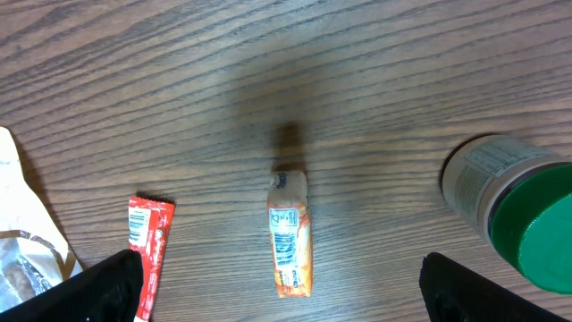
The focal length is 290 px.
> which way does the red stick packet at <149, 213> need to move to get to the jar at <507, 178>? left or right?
Right
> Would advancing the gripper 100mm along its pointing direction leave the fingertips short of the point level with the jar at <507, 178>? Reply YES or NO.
NO
